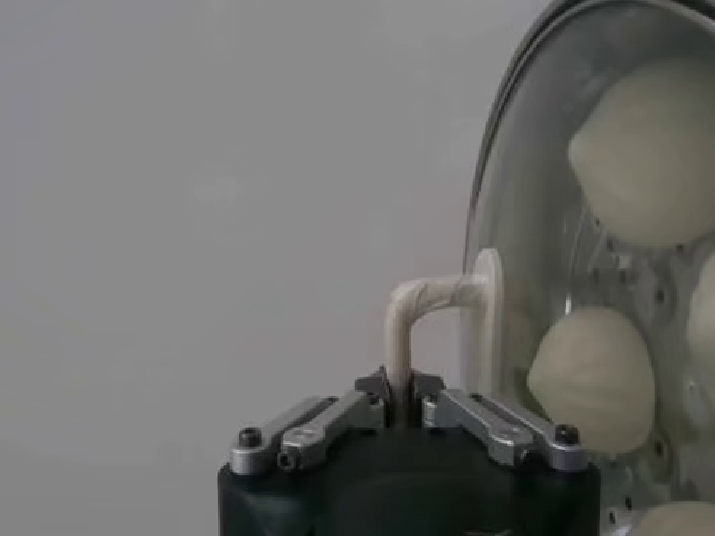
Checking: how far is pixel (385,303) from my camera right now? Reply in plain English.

I'd estimate 46.9 centimeters.

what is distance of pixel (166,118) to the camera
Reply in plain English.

Depth: 47.2 centimeters.

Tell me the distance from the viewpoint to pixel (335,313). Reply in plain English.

46.7 centimeters, roughly.

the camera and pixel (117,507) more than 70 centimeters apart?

No

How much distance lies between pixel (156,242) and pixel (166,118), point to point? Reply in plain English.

My estimate is 12.2 centimeters.

